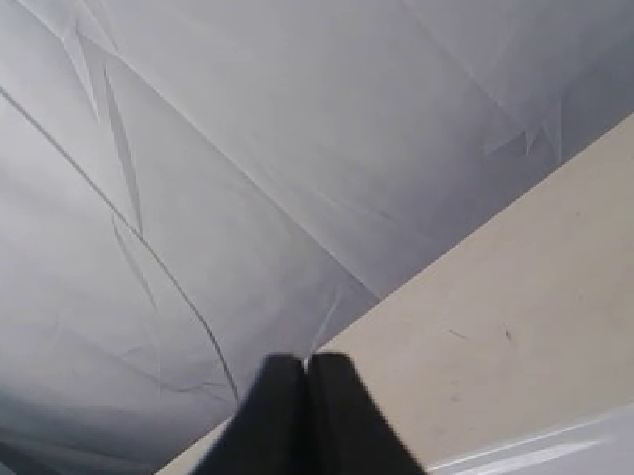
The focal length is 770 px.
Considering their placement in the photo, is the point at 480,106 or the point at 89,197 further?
the point at 89,197

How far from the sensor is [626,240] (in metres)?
0.51

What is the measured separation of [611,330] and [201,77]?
1.560 feet

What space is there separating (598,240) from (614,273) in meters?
0.04

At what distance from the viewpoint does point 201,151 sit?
0.81 metres

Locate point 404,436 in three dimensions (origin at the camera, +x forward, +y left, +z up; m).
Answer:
(0.542, -0.061, -0.138)

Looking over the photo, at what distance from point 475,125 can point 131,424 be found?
58.1 centimetres

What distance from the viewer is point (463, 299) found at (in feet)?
2.04

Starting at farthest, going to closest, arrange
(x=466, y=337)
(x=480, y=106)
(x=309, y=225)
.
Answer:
(x=309, y=225)
(x=480, y=106)
(x=466, y=337)

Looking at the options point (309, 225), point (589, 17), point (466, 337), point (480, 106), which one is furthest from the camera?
point (309, 225)

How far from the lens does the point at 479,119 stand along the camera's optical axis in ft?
2.48

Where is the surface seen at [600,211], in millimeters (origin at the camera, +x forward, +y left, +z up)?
(565, -207, 20)

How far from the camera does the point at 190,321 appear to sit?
2.998 feet

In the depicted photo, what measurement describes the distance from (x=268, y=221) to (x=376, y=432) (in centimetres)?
75.0

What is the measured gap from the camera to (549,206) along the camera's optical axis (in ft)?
2.06

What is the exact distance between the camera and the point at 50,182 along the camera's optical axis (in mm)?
842

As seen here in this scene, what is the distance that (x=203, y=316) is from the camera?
0.91m

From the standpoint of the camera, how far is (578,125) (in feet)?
2.46

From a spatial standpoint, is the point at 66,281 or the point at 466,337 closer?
the point at 466,337

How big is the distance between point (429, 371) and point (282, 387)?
491 millimetres

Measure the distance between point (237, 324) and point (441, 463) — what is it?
46.7cm

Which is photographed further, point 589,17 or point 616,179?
point 589,17

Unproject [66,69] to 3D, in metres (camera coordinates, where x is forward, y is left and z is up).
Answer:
(0.777, 0.256, 0.172)
